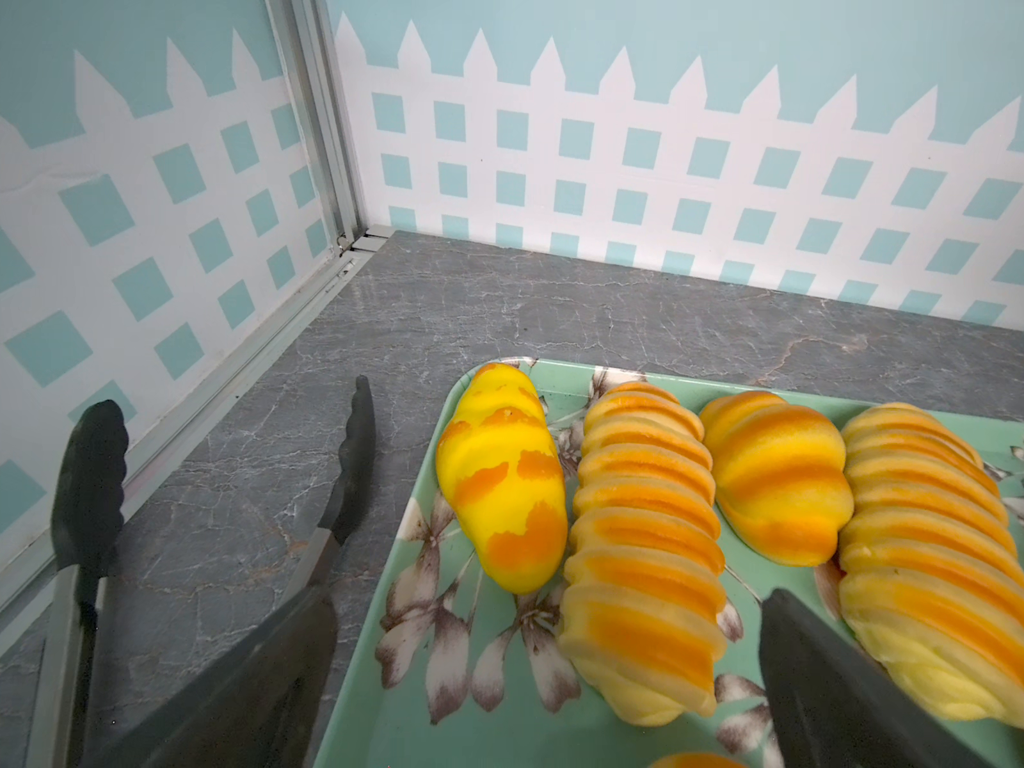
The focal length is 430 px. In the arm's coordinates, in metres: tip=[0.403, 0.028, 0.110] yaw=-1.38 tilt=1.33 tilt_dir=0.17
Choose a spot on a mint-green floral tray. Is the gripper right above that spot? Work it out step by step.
Mint-green floral tray: at (463, 689)
Going straight down, the gripper lands at: (517, 735)
Gap right in the picture ≈ -0.021 m
Gap up in the picture ≈ 0.013 m
Picture right, in the arm's axes = (cos(yaw), sin(yaw)) = (cos(-1.38), sin(-1.38)) = (0.190, -0.982)
Picture up, in the arm's axes = (-sin(yaw), cos(yaw)) = (0.982, 0.190)
Move = gap right * picture right + gap up * picture up = -0.021 * (0.190, -0.982) + 0.013 * (0.982, 0.190) = (0.009, 0.023) m
New position = tip + move = (0.403, 0.028) + (0.009, 0.023) = (0.412, 0.051) m
Distance to move = sqrt(0.009^2 + 0.023^2) = 0.025 m
Lined up (within 0.02 m)? 0.025 >= 0.02, so no
